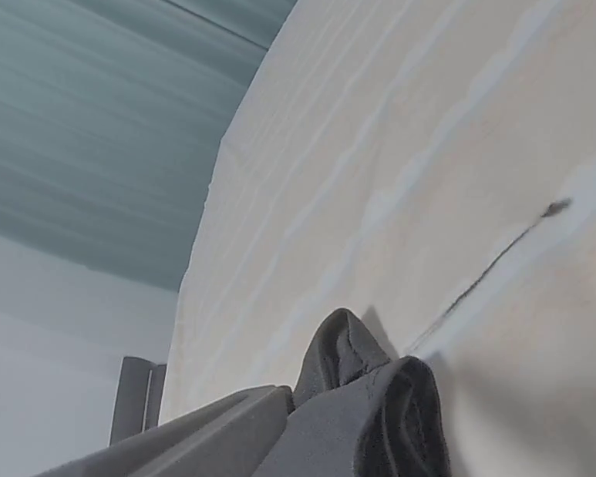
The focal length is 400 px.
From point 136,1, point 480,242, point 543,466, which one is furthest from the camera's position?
point 136,1

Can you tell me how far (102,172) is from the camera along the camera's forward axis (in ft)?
6.465

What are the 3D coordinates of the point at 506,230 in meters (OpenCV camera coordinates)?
(0.064, -0.002, 0.113)

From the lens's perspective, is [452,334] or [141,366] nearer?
[452,334]

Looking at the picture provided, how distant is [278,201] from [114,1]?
149.3cm

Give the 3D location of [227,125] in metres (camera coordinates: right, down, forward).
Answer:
(-0.322, -0.473, 1.764)

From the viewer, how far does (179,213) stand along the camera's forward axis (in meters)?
2.147

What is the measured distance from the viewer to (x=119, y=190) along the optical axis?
6.710 feet

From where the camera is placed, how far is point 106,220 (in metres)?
2.182

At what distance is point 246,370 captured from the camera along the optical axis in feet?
1.128

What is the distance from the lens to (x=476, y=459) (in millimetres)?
103

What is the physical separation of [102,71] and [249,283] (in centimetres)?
159.7

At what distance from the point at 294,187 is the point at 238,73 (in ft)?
4.587

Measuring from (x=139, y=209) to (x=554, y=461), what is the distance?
223.8 cm

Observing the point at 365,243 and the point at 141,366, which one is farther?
the point at 141,366

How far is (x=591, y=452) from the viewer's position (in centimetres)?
6.9

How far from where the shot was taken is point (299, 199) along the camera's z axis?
332 millimetres

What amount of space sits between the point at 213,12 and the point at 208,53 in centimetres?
16.5

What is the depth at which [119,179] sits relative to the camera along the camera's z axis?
1.992 m

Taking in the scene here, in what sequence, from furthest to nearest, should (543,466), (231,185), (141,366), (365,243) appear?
1. (141,366)
2. (231,185)
3. (365,243)
4. (543,466)

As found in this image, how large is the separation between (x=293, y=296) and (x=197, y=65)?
1532 mm

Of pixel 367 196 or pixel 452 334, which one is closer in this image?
pixel 452 334

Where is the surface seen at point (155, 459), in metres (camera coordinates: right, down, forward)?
(-0.027, 0.038, 0.069)
